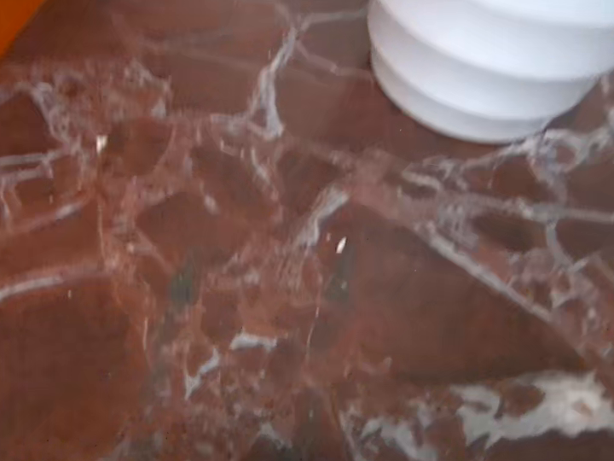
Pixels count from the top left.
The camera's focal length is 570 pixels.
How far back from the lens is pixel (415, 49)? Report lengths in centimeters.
22.5 cm
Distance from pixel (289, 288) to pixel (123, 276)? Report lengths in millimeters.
57 mm
